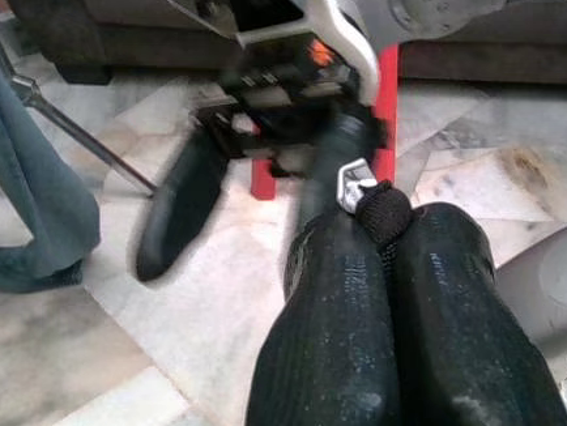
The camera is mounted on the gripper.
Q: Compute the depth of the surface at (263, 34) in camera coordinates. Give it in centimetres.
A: approx. 21.3 cm
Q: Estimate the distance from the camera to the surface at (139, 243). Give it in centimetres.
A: approx. 21.0 cm
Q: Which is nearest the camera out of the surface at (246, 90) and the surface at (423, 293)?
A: the surface at (423, 293)
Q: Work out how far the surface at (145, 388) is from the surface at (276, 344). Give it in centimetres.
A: approx. 98.9 cm
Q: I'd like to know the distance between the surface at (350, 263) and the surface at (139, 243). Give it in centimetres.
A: approx. 15.0 cm
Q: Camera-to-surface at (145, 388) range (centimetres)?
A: approx. 97.9 cm
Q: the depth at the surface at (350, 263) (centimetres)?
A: approx. 7.4 cm
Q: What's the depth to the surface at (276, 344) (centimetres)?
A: approx. 6.5 cm
